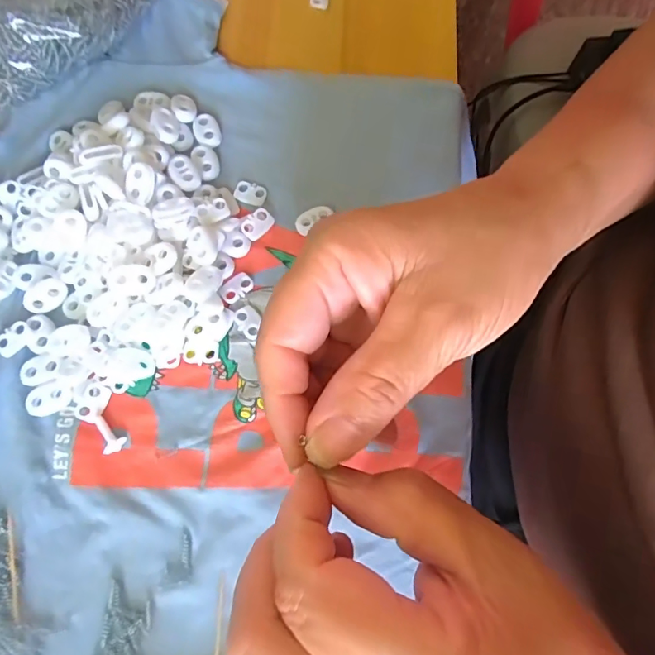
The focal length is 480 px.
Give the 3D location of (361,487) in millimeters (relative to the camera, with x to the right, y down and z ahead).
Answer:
(10, 48, 144)

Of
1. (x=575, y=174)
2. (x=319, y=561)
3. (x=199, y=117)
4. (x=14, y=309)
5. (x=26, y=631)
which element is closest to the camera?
(x=319, y=561)

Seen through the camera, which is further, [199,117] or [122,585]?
[199,117]

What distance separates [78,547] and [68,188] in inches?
7.20

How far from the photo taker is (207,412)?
0.240 meters

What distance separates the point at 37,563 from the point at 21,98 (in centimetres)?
26.5

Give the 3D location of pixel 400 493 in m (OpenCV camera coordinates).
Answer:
(0.021, 0.049, 0.140)

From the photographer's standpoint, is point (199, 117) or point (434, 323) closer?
point (434, 323)

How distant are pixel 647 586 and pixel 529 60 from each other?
2.328ft

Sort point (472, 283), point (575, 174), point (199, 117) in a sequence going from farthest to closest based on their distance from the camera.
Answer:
point (199, 117) > point (575, 174) > point (472, 283)

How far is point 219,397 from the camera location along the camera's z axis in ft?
0.795

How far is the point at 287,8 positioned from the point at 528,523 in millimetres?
410

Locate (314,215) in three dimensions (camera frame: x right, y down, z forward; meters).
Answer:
(-0.007, -0.062, 0.265)

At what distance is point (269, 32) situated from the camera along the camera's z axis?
0.398 m

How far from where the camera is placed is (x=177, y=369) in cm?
24.6

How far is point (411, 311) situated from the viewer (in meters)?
0.144

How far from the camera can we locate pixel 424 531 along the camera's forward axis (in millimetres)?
135

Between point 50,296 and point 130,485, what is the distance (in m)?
0.107

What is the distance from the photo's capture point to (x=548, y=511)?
0.257 m

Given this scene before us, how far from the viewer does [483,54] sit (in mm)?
1043

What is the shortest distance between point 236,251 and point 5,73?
0.570 feet

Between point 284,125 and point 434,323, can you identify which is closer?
point 434,323

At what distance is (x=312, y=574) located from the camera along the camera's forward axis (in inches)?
4.71
